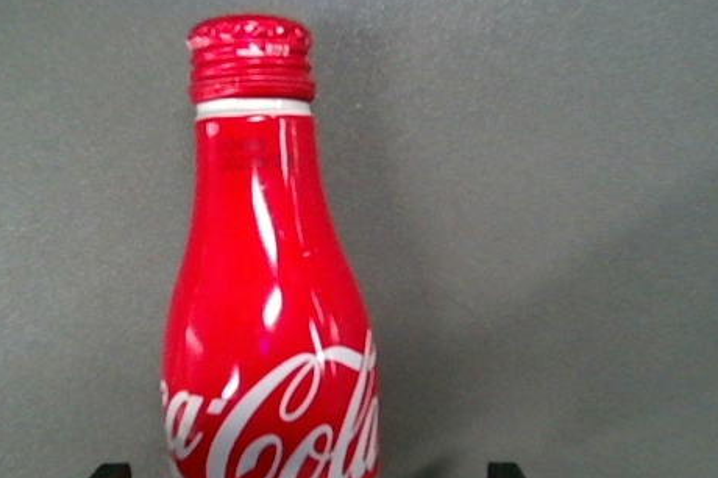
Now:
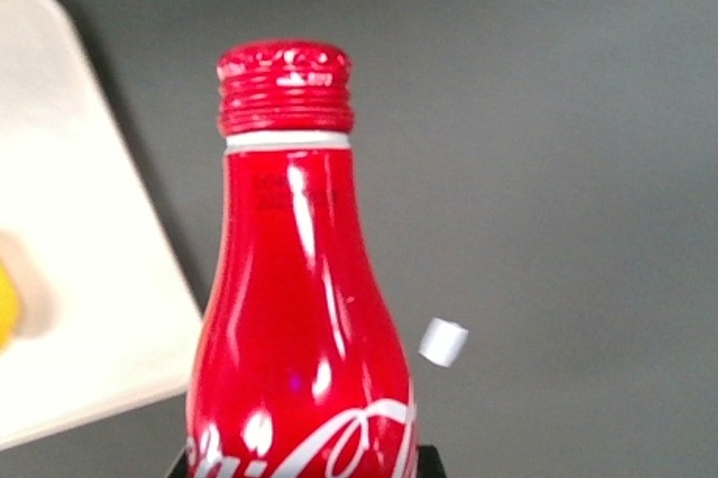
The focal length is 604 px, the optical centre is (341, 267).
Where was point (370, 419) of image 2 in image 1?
moved
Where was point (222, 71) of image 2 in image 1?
moved
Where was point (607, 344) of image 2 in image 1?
[692, 377]
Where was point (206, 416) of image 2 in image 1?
moved
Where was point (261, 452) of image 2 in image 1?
moved
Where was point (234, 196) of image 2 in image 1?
moved
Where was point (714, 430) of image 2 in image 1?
out of view
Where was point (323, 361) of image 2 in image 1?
moved
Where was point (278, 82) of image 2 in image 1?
moved
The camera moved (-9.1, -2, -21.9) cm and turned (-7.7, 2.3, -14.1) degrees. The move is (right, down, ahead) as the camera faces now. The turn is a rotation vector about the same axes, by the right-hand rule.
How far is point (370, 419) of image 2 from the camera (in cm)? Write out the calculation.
In image 1: it moved, so can't triangulate
Depth: about 11.2 cm
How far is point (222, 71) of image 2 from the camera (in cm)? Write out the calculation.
In image 1: it moved, so can't triangulate
Depth: about 12.1 cm
